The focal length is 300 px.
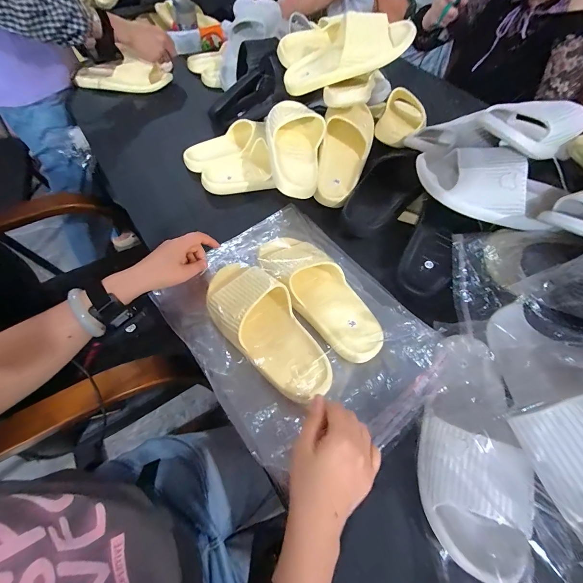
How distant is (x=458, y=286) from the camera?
1.374ft

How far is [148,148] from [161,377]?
0.550m

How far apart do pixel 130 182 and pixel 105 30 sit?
0.323m

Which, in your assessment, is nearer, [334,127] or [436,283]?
[436,283]

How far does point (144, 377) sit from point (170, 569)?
0.302 m

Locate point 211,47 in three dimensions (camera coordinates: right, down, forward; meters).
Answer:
(-0.260, -0.793, 0.976)

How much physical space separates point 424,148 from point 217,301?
0.430 m

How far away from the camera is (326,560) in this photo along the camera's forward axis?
0.264m

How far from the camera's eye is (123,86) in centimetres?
78.3

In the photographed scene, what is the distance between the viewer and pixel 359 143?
636mm

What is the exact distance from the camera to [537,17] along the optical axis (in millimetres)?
847

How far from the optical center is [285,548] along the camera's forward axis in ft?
0.875

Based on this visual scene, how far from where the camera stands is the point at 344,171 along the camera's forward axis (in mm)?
598

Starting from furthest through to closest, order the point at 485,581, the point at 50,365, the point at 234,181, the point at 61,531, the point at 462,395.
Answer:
the point at 234,181, the point at 462,395, the point at 50,365, the point at 485,581, the point at 61,531

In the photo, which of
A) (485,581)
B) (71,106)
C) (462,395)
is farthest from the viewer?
(71,106)

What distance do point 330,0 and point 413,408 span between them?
1.487 metres

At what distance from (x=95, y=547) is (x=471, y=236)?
23.12 inches

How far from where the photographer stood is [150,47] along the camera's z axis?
74.6 centimetres

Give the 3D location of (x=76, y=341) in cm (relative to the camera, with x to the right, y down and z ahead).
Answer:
(-27.5, 6.4, 38.5)

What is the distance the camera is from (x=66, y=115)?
2.503ft

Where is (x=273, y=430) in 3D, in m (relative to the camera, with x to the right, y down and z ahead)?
(-0.022, 0.169, 0.365)

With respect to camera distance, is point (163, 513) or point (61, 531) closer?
point (61, 531)
